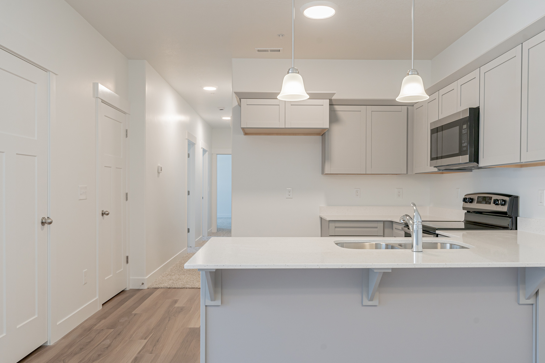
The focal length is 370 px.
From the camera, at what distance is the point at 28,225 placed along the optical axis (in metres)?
2.51

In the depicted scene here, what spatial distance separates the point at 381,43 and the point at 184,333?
327cm

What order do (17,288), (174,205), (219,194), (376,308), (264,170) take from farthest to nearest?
(219,194) → (174,205) → (264,170) → (17,288) → (376,308)

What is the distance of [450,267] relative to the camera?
1.69 metres

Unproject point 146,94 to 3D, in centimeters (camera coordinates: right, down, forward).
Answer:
(-145, -100, 430)

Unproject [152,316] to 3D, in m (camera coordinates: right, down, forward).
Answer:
(-1.08, 1.23, 3.33)

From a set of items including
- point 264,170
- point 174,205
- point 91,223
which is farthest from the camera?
point 174,205

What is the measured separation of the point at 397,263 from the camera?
61.4 inches

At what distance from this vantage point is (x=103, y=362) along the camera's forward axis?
8.09 ft

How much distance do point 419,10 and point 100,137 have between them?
9.93 ft

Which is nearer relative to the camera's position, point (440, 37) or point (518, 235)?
point (518, 235)

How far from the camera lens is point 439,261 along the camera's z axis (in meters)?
1.58

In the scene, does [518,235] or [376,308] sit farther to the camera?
[518,235]

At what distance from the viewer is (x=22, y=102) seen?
8.05ft

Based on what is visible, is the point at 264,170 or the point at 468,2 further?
the point at 264,170

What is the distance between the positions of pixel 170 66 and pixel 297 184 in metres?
2.08

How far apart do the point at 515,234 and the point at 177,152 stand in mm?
4581

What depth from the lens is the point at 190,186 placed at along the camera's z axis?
7.12m

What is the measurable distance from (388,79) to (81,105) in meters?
3.18

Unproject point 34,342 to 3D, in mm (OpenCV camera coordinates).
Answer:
(-1648, 1118, 2566)

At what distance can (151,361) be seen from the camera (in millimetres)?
2479

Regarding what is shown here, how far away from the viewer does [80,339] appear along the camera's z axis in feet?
9.24

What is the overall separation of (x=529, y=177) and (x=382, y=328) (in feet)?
5.74
